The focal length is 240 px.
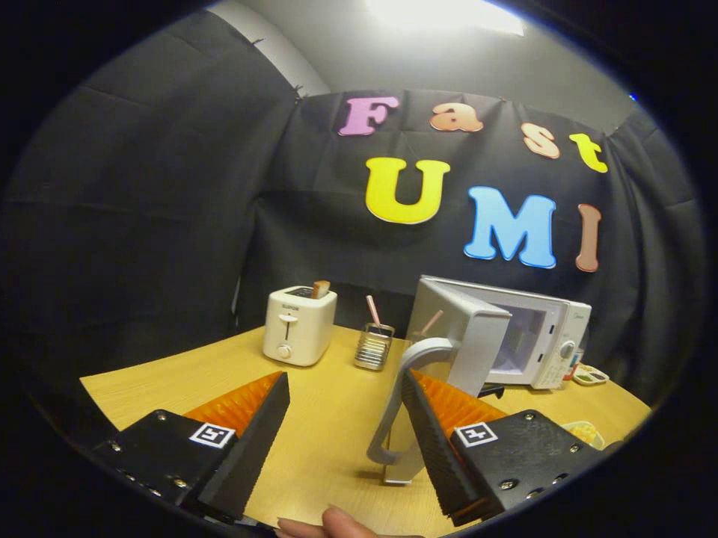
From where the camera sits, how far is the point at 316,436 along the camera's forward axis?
0.26 meters

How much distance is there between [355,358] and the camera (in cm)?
52.4

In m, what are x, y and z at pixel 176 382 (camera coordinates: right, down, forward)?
(-0.322, 0.228, 0.296)

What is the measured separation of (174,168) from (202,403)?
0.74 meters

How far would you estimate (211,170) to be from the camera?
0.68 meters

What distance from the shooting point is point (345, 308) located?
859 millimetres

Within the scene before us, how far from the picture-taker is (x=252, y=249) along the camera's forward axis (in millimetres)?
938

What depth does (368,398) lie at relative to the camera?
382mm

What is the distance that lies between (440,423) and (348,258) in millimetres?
805

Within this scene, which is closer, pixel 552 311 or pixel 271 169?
pixel 552 311

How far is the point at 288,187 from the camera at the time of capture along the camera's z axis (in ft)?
3.06

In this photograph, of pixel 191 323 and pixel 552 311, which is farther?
pixel 191 323

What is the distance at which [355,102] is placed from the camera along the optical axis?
0.95 metres

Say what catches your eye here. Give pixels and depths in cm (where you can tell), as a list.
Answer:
- small dish (589, 373)
- wooden table (327, 418): 30.8 cm
- wire holder (375, 347)
- white toaster (299, 325): 46.7 cm
- white microwave (541, 336): 39.9 cm
- curved grey handle (391, 418)

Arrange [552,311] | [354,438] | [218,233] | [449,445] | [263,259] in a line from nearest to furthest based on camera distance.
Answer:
[449,445], [354,438], [552,311], [218,233], [263,259]

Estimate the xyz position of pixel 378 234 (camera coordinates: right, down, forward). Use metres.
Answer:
(0.070, -0.141, 0.852)

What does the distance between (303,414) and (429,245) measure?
2.268 ft

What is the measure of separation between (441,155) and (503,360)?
32.91 inches
